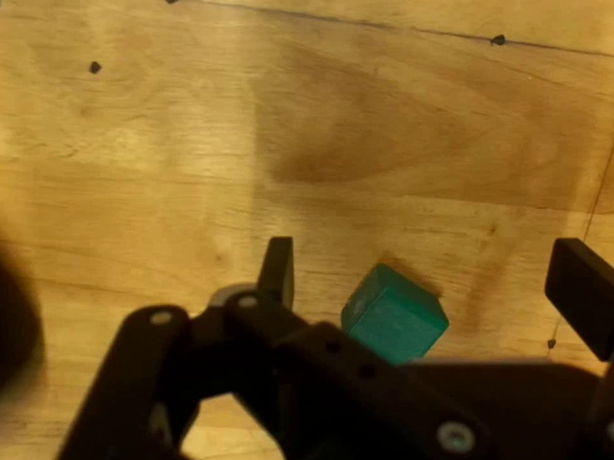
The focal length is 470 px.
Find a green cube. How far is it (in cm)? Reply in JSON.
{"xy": [394, 318], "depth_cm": 23.2}
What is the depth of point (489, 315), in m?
0.267
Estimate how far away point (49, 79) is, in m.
0.220
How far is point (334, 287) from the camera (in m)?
0.259
